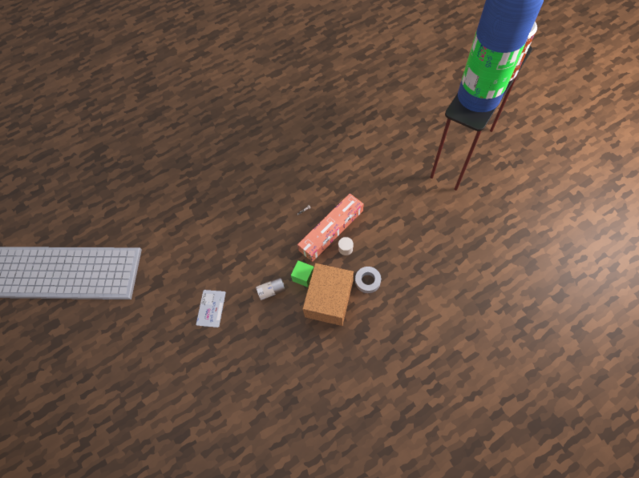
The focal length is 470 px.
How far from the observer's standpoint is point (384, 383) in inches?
39.25

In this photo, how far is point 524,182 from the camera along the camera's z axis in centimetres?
118.8

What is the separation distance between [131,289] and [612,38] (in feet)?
4.965

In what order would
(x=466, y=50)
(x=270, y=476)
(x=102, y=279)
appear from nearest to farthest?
(x=270, y=476) < (x=102, y=279) < (x=466, y=50)

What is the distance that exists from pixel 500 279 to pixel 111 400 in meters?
0.910

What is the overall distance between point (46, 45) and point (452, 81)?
4.166 ft

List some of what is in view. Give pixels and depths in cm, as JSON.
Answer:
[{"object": "card", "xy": [211, 308], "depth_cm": 108.8}, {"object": "battery", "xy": [270, 288], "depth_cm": 106.8}, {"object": "box", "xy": [330, 227], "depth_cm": 112.1}]

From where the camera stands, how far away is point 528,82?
4.352 feet

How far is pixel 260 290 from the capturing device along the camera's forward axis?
1.067 m

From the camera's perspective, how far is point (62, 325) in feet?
3.575

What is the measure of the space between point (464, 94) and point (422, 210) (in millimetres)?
318

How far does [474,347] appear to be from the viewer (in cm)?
102.0

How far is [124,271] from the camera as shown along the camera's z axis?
3.689ft

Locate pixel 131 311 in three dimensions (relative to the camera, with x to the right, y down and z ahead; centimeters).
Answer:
(-43.9, 16.9, 109.6)

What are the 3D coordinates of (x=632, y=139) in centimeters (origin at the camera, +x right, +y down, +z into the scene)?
(82.1, -26.0, 122.7)

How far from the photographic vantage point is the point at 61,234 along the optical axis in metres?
1.194

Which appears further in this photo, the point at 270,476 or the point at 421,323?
the point at 421,323

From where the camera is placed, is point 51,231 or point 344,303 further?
point 51,231
